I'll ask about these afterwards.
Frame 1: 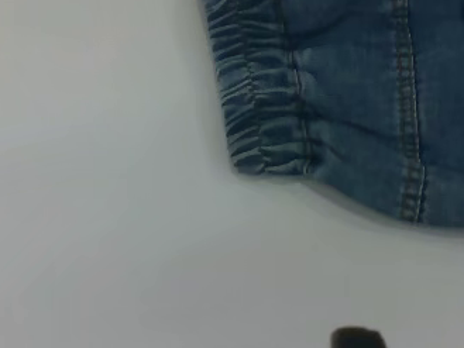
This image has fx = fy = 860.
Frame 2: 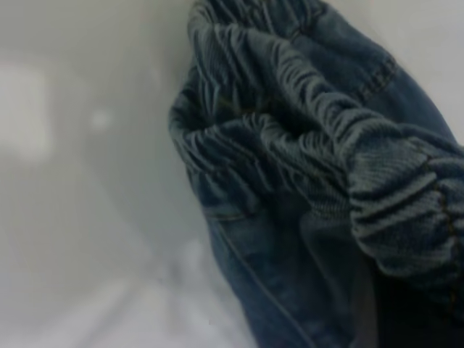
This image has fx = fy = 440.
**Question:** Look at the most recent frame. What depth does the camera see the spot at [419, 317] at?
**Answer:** About 3.7in.

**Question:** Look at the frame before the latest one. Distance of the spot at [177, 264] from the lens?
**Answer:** 16.5in, roughly.

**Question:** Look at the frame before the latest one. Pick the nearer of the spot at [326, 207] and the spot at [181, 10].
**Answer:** The spot at [326, 207] is closer to the camera.

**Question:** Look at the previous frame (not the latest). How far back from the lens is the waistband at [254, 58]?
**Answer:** Roughly 17.4in from the viewpoint.

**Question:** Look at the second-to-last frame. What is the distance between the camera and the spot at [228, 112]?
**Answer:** I'd say 17.0in.

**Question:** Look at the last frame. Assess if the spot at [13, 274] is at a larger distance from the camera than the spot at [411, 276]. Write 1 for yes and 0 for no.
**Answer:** 1

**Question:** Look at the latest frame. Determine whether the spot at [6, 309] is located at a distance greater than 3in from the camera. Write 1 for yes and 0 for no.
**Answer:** 1

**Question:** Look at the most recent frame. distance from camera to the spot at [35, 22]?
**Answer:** Maybe 7.0in.

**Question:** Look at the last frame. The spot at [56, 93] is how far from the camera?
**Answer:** 7.2in, roughly.

